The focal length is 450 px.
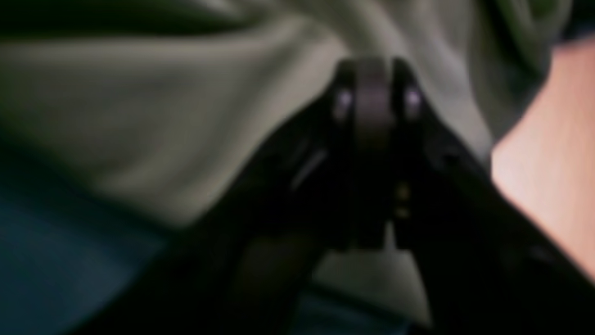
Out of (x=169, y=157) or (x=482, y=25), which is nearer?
(x=169, y=157)

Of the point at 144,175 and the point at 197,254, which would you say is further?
the point at 144,175

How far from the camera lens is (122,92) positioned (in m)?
0.132

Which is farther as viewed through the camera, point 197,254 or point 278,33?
point 278,33

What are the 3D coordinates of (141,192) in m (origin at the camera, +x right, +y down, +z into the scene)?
(-0.042, 0.006, 0.132)

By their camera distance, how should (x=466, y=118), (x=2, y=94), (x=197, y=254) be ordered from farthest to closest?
(x=466, y=118) → (x=2, y=94) → (x=197, y=254)

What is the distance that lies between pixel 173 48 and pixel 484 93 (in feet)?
0.423

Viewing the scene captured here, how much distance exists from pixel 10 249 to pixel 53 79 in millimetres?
43

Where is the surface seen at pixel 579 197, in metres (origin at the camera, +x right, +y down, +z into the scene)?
(0.944, 0.107, 1.369)

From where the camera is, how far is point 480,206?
71 millimetres

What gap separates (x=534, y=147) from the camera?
4.249ft

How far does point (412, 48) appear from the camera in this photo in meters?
0.170

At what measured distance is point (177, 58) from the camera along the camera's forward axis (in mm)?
138

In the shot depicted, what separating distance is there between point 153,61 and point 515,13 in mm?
156

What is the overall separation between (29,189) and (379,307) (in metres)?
0.109

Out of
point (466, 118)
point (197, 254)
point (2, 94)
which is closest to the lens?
point (197, 254)

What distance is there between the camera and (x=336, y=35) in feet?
0.519

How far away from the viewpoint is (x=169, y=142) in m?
0.136

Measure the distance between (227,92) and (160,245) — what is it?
1.90 inches

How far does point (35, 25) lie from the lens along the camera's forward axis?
0.124 meters

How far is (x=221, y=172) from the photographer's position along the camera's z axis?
0.462 ft

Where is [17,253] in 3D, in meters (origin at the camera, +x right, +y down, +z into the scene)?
(-0.066, 0.020, 0.122)

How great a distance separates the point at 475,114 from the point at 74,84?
145mm
